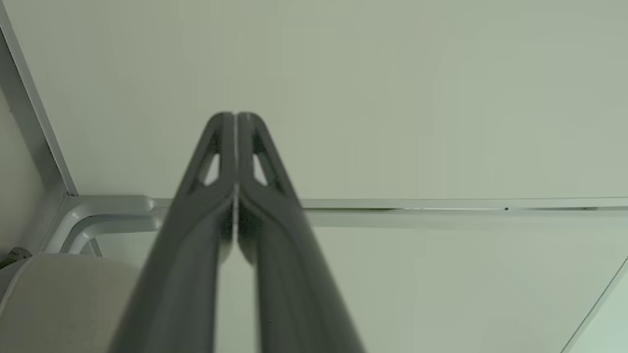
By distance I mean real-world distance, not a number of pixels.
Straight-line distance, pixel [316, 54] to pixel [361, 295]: 577 mm.
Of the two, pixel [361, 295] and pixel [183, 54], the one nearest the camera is pixel [183, 54].
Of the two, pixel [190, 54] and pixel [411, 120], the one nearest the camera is pixel [190, 54].
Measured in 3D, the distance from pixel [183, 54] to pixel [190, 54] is 12 mm.
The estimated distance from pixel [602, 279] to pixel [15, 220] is 1204 mm.
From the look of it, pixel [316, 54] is 727 mm from the camera.
